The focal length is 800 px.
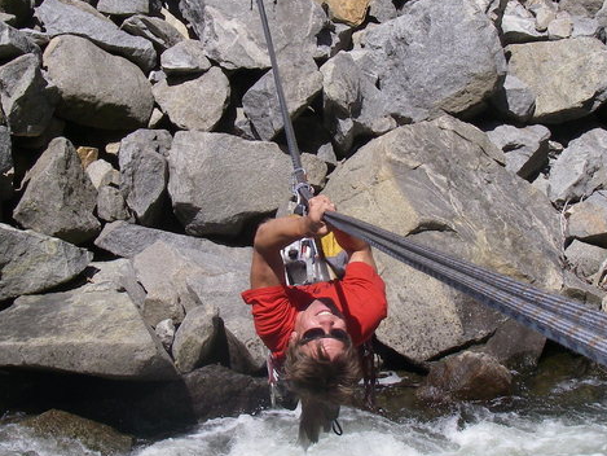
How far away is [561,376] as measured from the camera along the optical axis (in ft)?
16.3

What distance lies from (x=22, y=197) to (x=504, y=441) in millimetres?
3366

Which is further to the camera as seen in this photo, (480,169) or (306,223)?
(480,169)

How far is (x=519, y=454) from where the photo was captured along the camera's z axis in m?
4.28

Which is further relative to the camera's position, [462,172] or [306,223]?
[462,172]

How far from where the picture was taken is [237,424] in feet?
15.3

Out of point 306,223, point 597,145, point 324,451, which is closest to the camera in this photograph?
point 306,223

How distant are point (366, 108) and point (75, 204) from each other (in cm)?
225

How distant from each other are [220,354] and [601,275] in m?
2.68

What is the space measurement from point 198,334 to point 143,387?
435mm

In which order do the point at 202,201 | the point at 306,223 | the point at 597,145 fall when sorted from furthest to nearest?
the point at 597,145 → the point at 202,201 → the point at 306,223

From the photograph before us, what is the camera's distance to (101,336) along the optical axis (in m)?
4.41

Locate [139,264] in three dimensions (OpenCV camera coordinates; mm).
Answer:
(-1075, 241, 5270)

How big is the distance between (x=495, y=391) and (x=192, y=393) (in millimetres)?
1780

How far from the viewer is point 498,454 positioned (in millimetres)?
4284

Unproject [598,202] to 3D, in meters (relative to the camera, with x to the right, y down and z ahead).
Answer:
(2.26, -0.19, 6.13)

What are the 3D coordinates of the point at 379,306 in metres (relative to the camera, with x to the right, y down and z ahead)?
(0.32, 0.33, 3.41)

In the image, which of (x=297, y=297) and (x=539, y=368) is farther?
(x=539, y=368)

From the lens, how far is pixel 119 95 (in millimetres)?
5653

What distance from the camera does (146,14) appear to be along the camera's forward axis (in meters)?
6.29

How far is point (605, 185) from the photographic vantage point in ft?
20.6

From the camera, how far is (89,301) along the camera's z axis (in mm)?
4719

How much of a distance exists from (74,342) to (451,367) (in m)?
2.18
